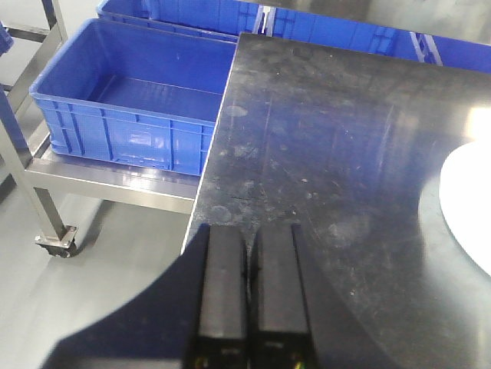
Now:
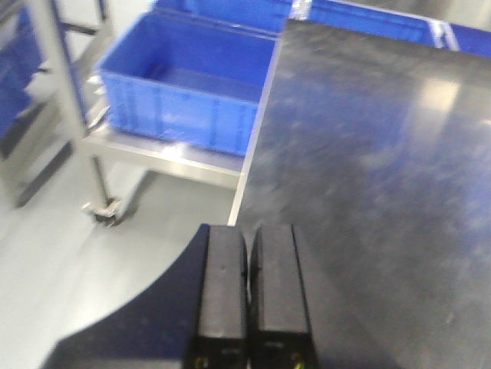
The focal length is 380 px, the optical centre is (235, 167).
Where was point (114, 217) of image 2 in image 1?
[71, 248]
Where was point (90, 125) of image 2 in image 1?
[33, 152]
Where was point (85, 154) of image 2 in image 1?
[31, 185]
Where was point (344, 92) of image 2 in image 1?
[311, 130]
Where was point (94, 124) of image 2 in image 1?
[38, 151]
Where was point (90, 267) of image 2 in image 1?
[48, 303]
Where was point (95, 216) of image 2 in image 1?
[50, 248]
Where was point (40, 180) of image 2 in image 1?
out of view
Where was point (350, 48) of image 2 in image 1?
[317, 70]
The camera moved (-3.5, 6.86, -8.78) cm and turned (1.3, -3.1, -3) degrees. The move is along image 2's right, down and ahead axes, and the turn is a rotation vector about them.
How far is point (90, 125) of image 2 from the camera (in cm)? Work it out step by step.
Same point in image 1: (33, 152)
Lens distortion: small
With the camera's turn undone = (33, 152) rotated by (-1.3, 3.1, 3) degrees = (60, 151)
Parallax in x = 60 - 90 = -30 px
Pixels from centre = 60 - 235 = -175 px
Depth = (focal length · move right - pixels from centre · move ahead) / parallax = (380 · (-3.5) - (-175) · (-8.78)) / (-30) = (-1330 - 1536.5) / (-30) = -2866.5 / (-30) = 95.5 cm
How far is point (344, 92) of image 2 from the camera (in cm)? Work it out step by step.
Same point in image 1: (311, 130)
Lens distortion: small
With the camera's turn undone = (311, 130) rotated by (-1.3, 3.1, 3) degrees = (334, 143)
Parallax in y = 143 - 92 = 51 px
Pixels from centre = 143 - 167 = -24 px
Depth = (focal length · move down - pixels from centre · move ahead) / parallax = (380 · 6.86 - (-24) · (-8.78)) / 51 = (2606.8 - 210.72) / 51 = 2396.08 / 51 = 47.0 cm
